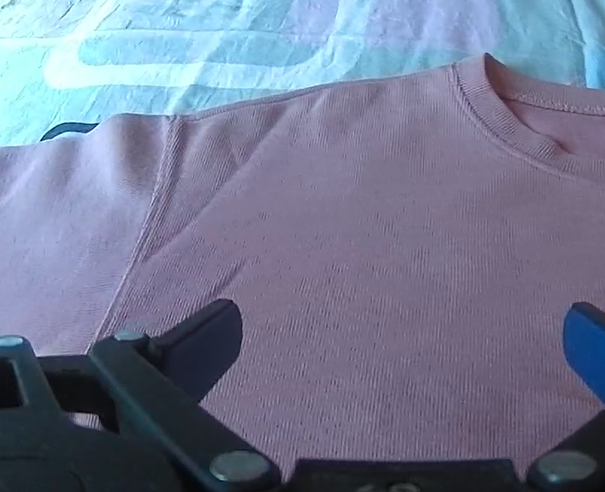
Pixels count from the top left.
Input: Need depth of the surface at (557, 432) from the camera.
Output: 7.7 in
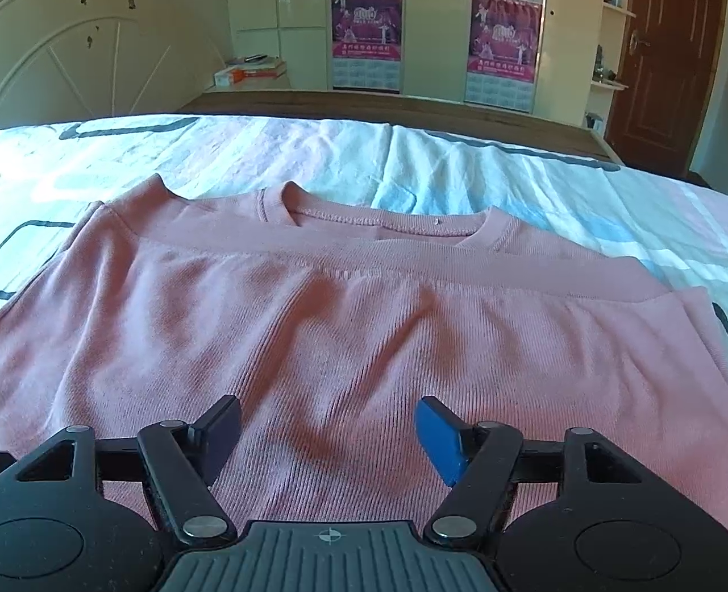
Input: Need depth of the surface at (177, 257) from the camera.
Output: 10.7 in
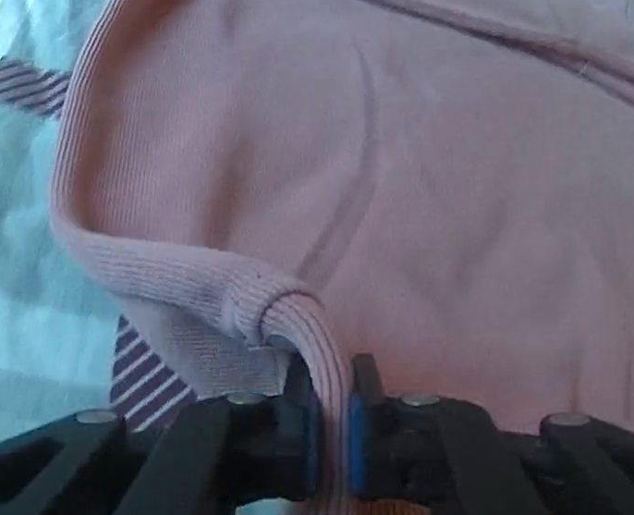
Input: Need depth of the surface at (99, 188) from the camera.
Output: 8.5 in
